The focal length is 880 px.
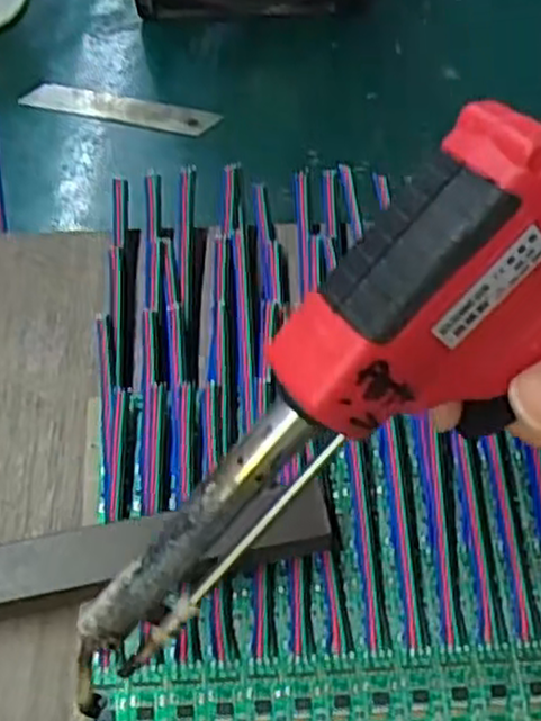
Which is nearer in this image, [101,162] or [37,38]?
[101,162]

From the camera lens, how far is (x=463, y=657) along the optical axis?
27.0 cm

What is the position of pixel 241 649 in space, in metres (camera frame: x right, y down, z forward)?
(-0.009, 0.092, 0.273)

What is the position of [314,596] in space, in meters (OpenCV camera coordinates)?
(0.014, 0.077, 0.282)

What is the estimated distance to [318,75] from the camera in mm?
467

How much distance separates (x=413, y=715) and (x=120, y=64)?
36.7 centimetres

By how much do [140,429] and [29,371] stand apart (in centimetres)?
5.2

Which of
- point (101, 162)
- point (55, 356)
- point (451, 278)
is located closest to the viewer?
point (451, 278)

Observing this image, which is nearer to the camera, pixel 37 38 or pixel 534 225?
pixel 534 225

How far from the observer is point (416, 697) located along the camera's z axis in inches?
10.37

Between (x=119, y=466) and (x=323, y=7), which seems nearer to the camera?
(x=119, y=466)

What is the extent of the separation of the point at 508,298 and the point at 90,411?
0.550 feet

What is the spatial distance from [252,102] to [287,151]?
0.124ft

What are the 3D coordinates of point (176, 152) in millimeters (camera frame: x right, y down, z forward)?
(-46, -101, 437)

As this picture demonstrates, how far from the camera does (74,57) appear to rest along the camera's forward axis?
0.481 meters

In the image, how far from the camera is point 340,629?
0.904ft

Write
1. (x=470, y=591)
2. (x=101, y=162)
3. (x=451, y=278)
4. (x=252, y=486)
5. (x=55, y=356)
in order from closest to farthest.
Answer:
(x=451, y=278) < (x=252, y=486) < (x=470, y=591) < (x=55, y=356) < (x=101, y=162)

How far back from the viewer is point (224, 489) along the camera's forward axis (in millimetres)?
218

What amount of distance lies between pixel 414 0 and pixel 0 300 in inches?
11.25

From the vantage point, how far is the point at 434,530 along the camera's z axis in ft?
0.962

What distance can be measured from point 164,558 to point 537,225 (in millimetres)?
120

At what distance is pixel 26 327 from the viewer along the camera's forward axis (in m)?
0.341

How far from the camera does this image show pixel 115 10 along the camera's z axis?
1.630 feet
